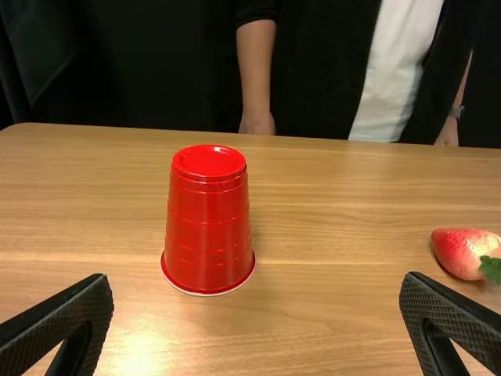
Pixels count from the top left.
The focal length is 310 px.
[request] Is the breadth of the cup smaller than 10 centimeters?
[reply] yes
[request] How far does the strawberry lie from the point of view of this shot in cm? A rough figure will do.
[reply] 30 centimeters
[request] What is the real-world size of the cup at its longest in cm? A rough figure will do.
[reply] 13 centimeters
